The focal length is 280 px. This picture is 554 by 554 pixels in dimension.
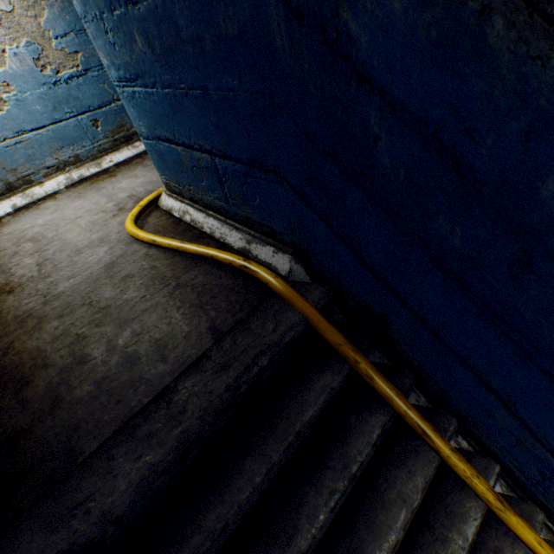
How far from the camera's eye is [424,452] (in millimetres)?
1365

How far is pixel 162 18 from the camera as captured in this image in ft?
3.81

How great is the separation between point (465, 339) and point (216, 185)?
4.96ft

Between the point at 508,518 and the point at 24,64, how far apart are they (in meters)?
5.08

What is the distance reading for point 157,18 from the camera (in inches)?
46.4

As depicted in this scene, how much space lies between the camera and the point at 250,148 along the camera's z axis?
1.28m

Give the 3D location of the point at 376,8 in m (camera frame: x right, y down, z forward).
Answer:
(0.23, -0.63, 0.65)

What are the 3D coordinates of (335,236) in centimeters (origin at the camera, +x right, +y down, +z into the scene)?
(26, -18, 124)

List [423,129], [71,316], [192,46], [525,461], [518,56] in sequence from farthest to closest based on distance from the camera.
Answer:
[71,316], [525,461], [192,46], [423,129], [518,56]

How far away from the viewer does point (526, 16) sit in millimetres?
506

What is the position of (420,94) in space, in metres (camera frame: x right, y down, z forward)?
(0.36, -0.46, 0.69)

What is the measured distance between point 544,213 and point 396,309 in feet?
2.18

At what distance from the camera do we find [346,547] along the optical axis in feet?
3.88

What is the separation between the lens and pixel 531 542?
1303 millimetres

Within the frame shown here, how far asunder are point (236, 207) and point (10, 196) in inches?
120

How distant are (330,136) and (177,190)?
1621 millimetres

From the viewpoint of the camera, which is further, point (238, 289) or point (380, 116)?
point (238, 289)

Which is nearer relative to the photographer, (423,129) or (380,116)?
(423,129)

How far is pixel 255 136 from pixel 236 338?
943mm

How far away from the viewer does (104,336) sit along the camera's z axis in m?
1.58

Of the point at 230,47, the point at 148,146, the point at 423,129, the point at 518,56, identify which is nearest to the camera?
the point at 518,56

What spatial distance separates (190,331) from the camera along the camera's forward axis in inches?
58.9

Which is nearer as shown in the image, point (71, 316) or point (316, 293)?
point (316, 293)
